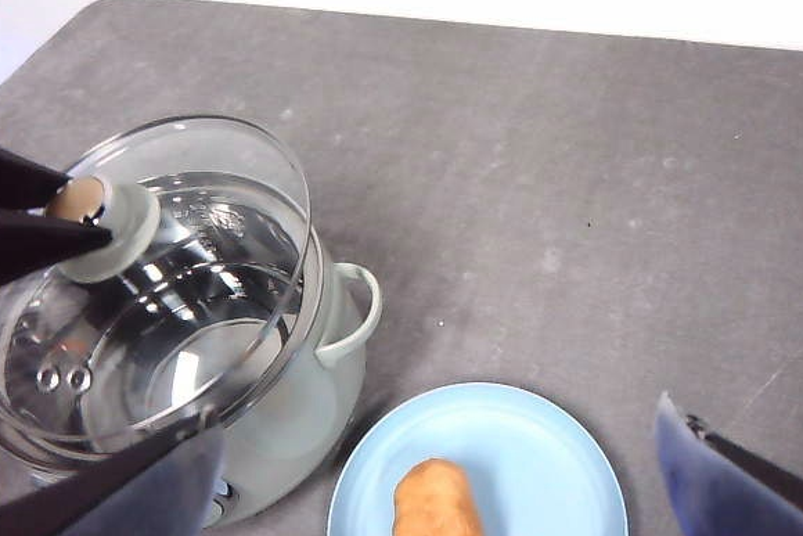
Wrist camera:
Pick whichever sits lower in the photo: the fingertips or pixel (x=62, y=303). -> The fingertips are lower in the photo.
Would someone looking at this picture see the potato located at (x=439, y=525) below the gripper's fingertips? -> Yes.
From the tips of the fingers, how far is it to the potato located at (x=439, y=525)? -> About 27.8 cm straight-line.
